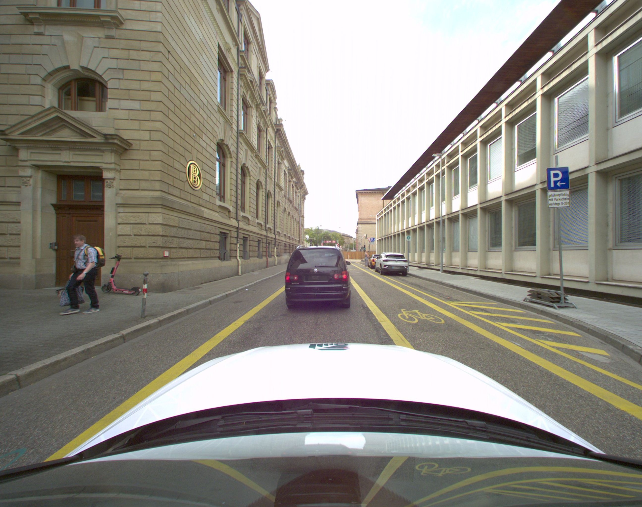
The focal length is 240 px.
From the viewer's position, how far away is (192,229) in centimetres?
1020

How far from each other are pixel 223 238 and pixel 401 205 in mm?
21910

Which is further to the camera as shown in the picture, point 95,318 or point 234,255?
point 234,255

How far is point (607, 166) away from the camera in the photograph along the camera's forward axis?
7.26 metres

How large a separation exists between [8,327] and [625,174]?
15.3 m

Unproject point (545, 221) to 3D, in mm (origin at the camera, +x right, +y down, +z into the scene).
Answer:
(8690, -1178, 9481)

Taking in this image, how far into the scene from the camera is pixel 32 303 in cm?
615

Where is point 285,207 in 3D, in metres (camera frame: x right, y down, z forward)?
(-5.40, -6.02, 32.65)

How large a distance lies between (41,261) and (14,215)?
170 centimetres

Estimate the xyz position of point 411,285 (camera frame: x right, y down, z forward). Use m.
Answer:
(4.08, 1.58, 11.40)

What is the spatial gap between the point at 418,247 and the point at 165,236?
20784 mm

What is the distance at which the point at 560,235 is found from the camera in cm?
923

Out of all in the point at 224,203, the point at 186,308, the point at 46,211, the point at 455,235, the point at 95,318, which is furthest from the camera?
the point at 455,235

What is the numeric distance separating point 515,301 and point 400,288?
4056 mm

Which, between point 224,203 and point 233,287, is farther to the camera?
point 224,203

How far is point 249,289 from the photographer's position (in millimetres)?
10872

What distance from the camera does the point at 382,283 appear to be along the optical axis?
39.8 ft

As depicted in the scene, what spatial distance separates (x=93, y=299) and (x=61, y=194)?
5.75m

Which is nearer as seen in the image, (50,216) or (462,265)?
(50,216)

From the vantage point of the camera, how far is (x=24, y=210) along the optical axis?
788 centimetres

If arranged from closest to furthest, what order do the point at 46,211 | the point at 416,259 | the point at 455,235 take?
the point at 46,211
the point at 455,235
the point at 416,259

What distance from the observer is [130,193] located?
8245mm

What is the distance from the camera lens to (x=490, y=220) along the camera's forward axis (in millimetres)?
13149
